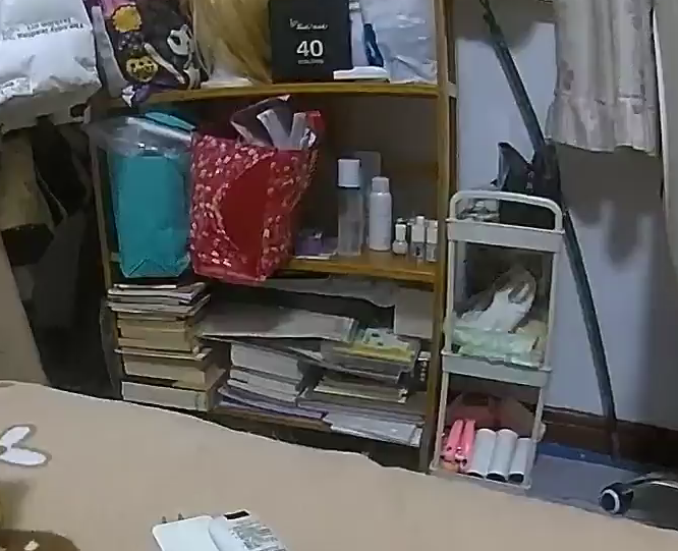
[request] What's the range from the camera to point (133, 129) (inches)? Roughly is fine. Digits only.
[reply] 45
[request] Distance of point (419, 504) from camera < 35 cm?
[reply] No
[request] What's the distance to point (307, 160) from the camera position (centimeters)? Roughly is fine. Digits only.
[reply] 107
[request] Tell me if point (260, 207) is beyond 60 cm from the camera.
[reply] Yes
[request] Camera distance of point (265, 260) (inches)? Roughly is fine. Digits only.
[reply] 43
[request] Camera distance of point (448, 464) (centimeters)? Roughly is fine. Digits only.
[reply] 115
